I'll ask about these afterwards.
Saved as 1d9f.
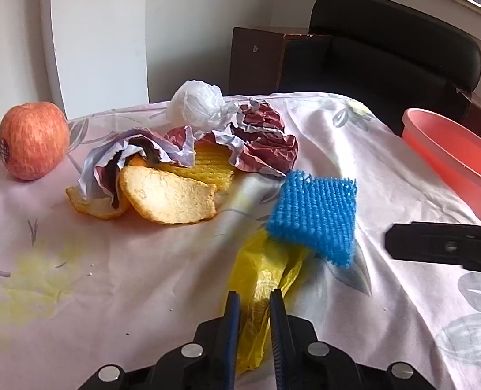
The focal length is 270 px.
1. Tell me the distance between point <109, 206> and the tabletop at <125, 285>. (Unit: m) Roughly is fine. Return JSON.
{"result_m": 0.06}
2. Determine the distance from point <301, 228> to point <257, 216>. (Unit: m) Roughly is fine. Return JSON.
{"result_m": 0.05}
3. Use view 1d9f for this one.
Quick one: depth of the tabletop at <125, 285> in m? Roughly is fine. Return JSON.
{"result_m": 0.14}
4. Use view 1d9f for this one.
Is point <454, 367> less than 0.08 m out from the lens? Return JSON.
{"result": false}
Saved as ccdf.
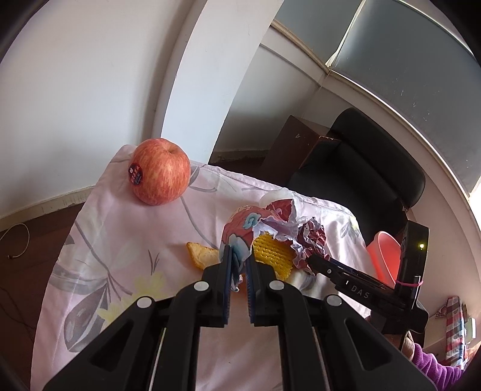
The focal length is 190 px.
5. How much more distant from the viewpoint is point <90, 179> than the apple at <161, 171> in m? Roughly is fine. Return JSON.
{"result_m": 0.41}
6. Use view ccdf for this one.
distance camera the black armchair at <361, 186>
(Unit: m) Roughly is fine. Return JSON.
{"result_m": 0.98}
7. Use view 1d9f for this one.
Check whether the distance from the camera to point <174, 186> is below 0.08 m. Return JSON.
{"result": false}
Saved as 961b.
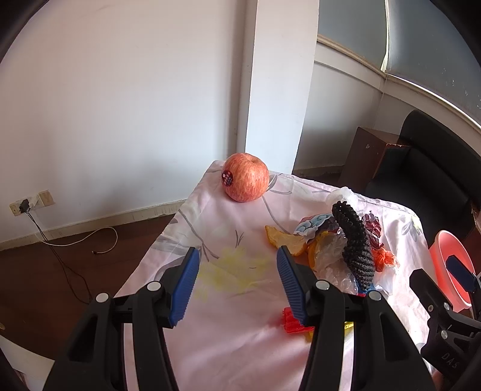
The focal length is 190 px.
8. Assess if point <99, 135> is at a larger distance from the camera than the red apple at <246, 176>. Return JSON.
{"result": true}
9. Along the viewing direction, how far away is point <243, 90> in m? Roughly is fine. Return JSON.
{"result_m": 0.62}
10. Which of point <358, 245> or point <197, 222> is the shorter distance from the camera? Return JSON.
{"result": "point <358, 245>"}
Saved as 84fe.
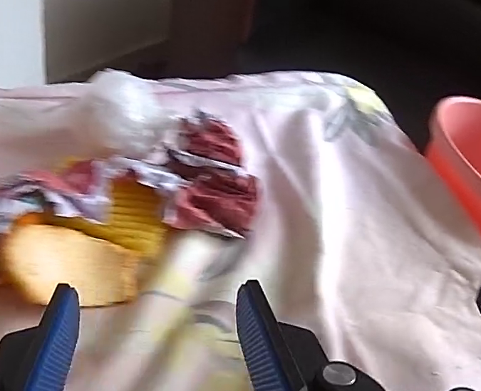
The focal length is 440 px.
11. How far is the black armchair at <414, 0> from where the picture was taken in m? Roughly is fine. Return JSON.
{"result_m": 1.02}
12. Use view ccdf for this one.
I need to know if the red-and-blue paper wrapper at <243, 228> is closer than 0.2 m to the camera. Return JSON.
{"result": true}
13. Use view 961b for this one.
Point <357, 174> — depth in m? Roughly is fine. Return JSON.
{"result_m": 0.77}
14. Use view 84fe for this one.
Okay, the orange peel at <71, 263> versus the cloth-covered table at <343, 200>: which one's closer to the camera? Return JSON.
{"result": "orange peel"}
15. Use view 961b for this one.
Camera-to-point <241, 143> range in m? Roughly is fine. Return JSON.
{"result_m": 0.75}
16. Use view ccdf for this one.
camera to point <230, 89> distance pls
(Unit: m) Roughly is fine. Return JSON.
{"result_m": 0.61}
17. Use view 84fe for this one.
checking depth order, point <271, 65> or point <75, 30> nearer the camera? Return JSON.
{"result": "point <271, 65>"}
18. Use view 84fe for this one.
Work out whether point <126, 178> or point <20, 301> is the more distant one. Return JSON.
{"result": "point <126, 178>"}
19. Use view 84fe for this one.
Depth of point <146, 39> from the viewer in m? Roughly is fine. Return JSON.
{"result_m": 1.38}
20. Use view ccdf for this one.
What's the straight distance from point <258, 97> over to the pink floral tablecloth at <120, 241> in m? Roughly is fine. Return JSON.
{"result_m": 1.15}
